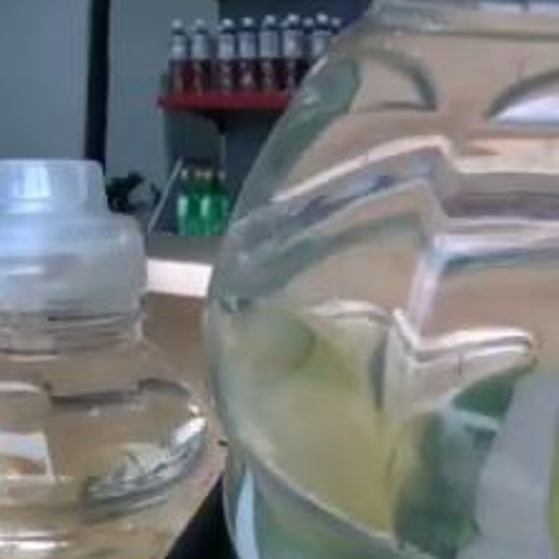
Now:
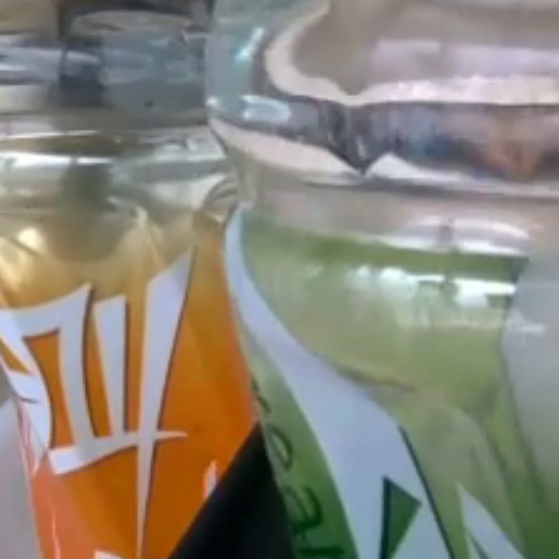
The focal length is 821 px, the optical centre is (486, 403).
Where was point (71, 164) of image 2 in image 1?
[56, 547]
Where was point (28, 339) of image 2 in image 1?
out of view
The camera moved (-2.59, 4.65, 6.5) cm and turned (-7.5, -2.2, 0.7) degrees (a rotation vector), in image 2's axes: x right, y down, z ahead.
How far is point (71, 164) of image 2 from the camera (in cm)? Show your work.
Same point in image 1: (56, 547)
Lens distortion: small
Corrected for the turn = (56, 547) rotated by (7.5, 2.2, -0.7) degrees = (102, 441)
Disparity in y = 441 - 164 = 277 px
Pixels from centre = 441 - 403 = 38 px
Depth = (focal length · move down - pixels from centre · move ahead) / disparity = (821 · 4.65 - 38 · 6.5) / 277 = (3817.65 - 247) / 277 = 3570.65 / 277 = 12.9 cm
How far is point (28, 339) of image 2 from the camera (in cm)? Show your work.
Same point in image 1: out of view, so can't triangulate
Estimated depth ≈ 13.7 cm
